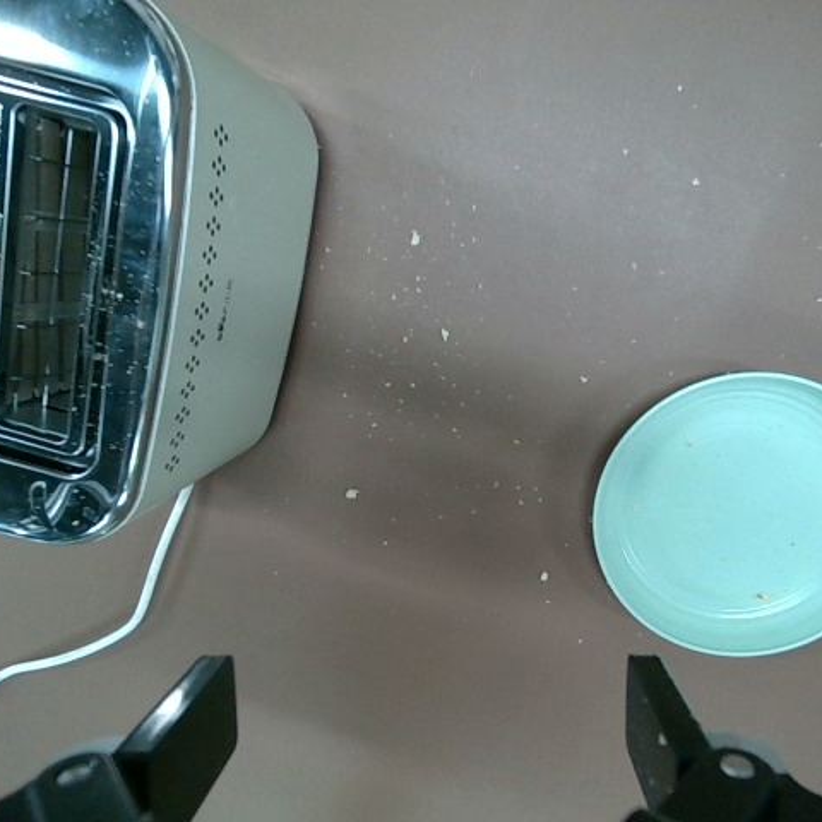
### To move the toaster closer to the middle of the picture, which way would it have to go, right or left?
Right.

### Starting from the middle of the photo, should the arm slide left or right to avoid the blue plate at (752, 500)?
Left.

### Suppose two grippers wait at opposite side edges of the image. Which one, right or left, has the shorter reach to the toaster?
Left.

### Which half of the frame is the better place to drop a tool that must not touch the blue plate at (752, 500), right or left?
Left.

